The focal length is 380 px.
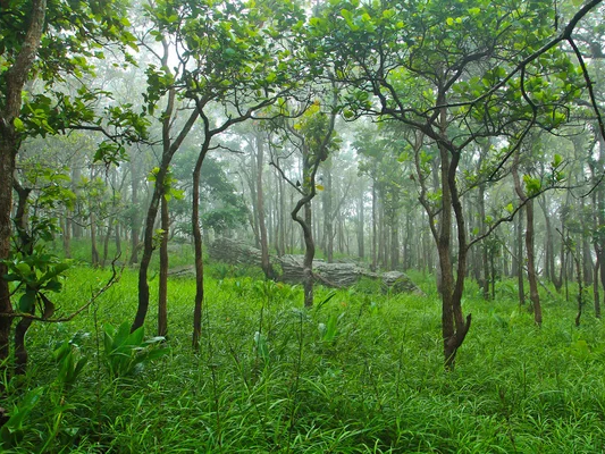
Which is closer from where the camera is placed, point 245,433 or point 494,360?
point 245,433

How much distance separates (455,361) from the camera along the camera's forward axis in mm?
3723

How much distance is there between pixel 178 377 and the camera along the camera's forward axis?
8.79 feet

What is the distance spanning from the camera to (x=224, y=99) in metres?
3.83

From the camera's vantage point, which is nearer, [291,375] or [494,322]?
[291,375]

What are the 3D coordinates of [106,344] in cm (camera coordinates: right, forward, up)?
(-136, 265, -81)

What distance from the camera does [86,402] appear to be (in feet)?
7.47

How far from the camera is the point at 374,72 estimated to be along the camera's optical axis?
3558 millimetres

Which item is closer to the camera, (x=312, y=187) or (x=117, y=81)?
(x=312, y=187)

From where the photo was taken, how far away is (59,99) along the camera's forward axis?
8.30 ft

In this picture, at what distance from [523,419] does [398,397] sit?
90cm

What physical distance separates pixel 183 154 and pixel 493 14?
51.7 ft

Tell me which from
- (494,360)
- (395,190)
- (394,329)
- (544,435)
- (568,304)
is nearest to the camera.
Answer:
(544,435)

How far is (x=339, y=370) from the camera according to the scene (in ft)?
9.46

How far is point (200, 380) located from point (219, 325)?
1.68 meters

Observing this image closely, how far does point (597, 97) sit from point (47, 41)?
30.3ft

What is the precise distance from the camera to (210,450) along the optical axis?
74.3 inches

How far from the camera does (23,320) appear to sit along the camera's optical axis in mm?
2358

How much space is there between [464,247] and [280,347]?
1845 millimetres

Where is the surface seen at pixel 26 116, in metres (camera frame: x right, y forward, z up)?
(-1.70, 2.37, 0.68)

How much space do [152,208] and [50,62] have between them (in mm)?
1421

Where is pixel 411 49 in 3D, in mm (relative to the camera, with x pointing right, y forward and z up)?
(1099, 3817, 1790)

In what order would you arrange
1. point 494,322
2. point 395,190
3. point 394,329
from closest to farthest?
point 394,329, point 494,322, point 395,190
